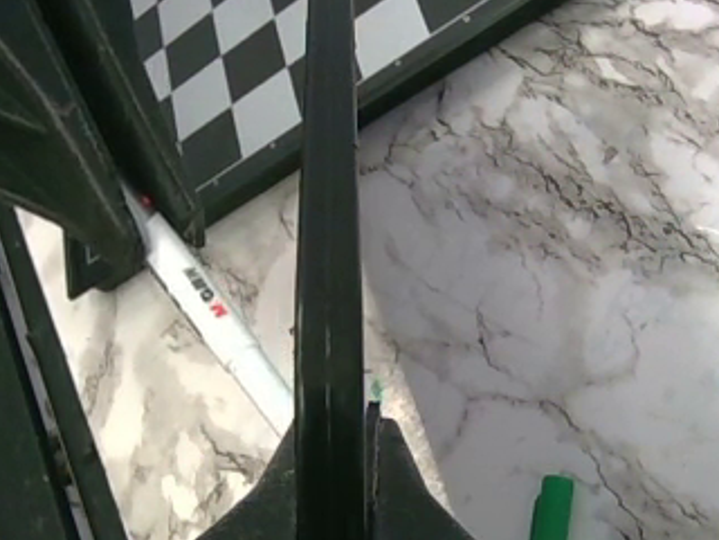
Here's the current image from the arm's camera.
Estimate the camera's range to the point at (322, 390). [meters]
Roughly 0.09 meters.
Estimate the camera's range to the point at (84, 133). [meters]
Roughly 0.20 meters.
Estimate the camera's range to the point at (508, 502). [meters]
Roughly 0.31 meters.
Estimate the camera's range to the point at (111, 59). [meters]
Roughly 0.21 meters.
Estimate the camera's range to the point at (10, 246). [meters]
Roughly 0.56 meters.
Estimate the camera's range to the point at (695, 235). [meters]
Roughly 0.31 meters.
